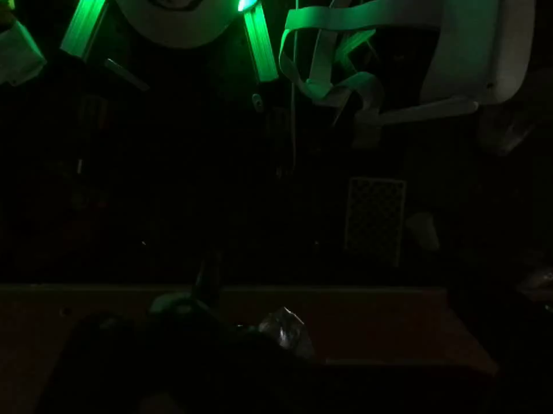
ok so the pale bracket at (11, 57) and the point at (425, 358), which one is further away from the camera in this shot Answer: The point at (425, 358)
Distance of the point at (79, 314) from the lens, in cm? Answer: 42.7 centimetres
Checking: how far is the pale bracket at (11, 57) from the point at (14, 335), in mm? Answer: 276 millimetres
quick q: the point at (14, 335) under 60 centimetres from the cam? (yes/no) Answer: Yes
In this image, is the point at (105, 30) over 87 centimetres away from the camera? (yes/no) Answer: No
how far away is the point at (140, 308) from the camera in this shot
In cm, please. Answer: 43.9 centimetres
